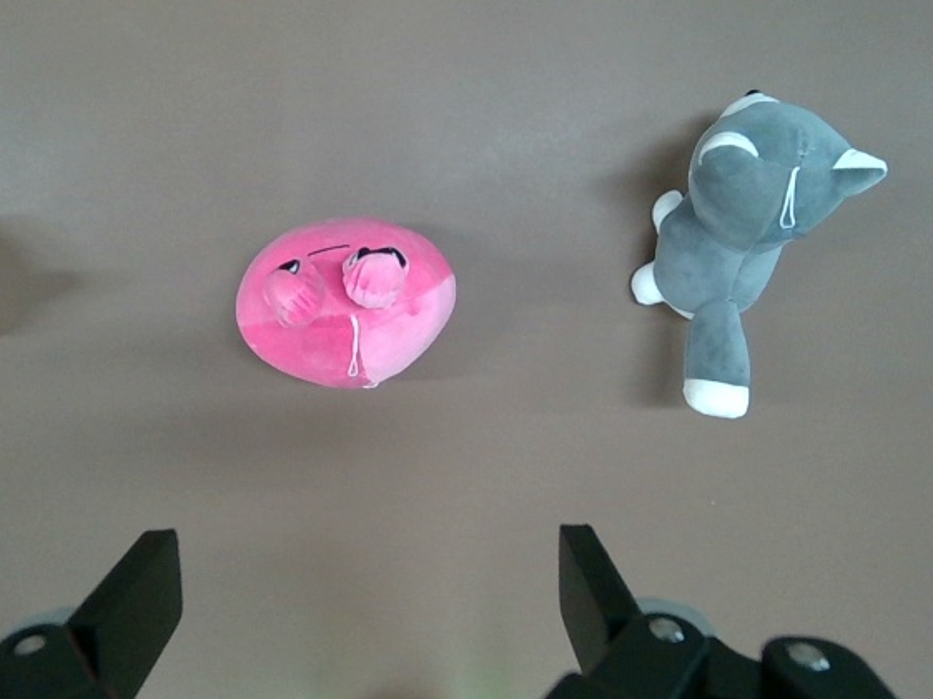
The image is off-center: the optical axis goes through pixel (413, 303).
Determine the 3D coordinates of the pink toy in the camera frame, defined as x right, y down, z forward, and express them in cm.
(-5.1, 1.3, 49.6)

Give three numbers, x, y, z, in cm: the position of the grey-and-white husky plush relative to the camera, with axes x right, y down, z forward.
(26.1, -6.1, 50.7)

